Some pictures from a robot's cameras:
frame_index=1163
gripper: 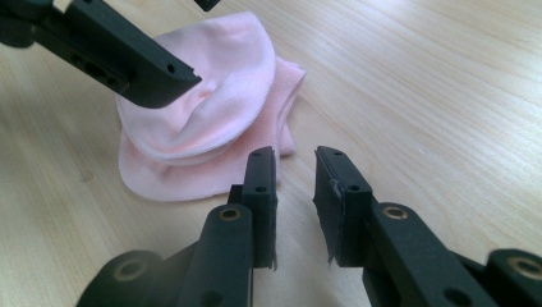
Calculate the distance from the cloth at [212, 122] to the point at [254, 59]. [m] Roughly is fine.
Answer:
0.05 meters
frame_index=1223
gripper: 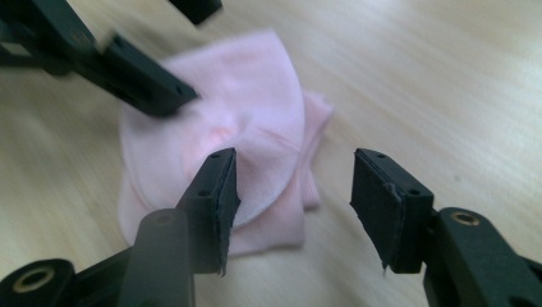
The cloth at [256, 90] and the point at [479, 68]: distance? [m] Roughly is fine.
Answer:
0.15 meters
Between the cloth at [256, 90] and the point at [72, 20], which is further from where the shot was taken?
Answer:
the cloth at [256, 90]
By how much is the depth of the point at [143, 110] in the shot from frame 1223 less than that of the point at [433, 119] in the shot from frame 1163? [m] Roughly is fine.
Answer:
0.03 meters
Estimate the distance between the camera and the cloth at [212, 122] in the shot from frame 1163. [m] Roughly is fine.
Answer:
0.10 meters
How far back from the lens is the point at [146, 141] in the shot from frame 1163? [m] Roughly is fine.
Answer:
0.12 meters
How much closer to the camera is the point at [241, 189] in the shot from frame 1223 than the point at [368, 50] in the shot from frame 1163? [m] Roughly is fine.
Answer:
0.08 meters
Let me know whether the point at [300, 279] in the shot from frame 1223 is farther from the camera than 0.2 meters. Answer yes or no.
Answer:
no
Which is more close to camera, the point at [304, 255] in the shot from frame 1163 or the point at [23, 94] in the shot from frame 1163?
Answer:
the point at [304, 255] in the shot from frame 1163
